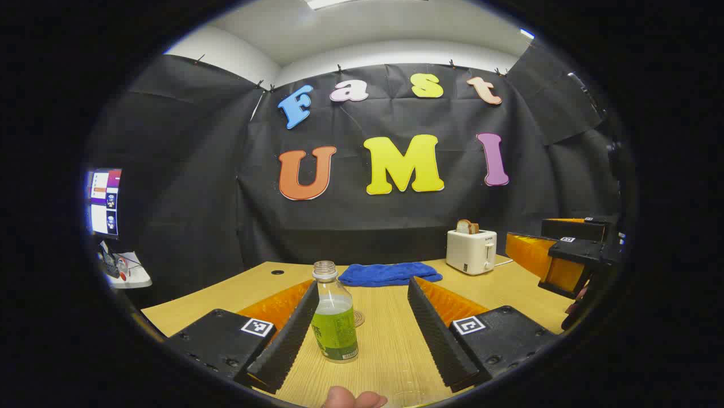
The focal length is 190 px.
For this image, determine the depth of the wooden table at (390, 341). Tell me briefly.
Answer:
Somewhere near 23.1 cm.
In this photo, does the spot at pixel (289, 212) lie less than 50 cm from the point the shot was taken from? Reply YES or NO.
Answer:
NO
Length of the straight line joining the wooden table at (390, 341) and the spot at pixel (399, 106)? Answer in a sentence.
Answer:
The distance is about 102.4 cm.
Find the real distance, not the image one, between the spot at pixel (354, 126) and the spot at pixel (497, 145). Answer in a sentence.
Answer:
They're about 74.3 cm apart.
